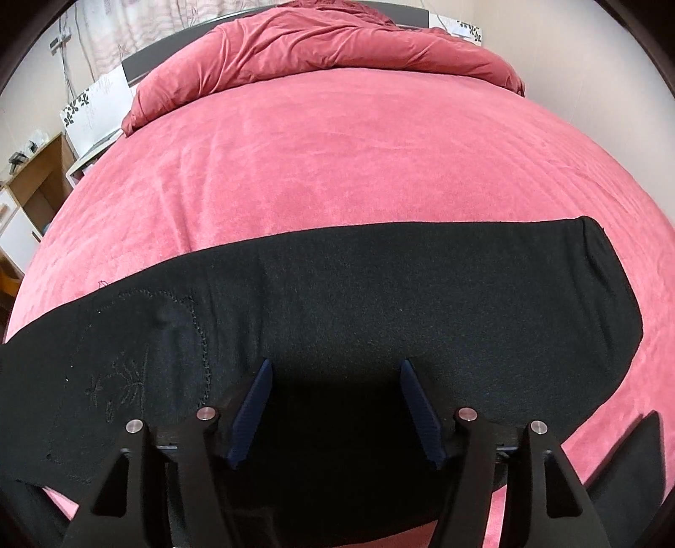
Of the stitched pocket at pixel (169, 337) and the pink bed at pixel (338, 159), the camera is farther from the pink bed.
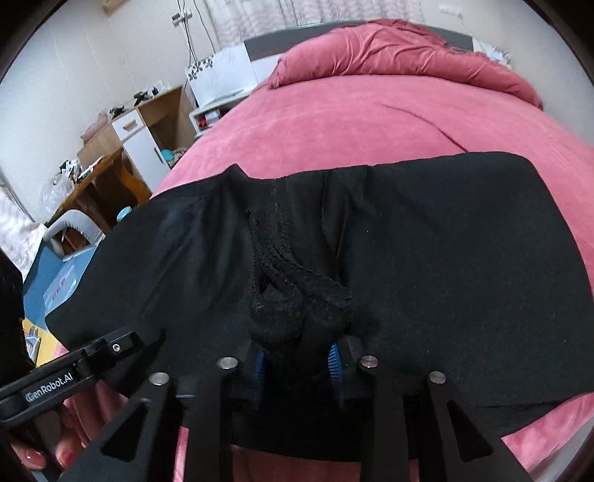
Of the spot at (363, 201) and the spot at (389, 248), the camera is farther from the spot at (363, 201).
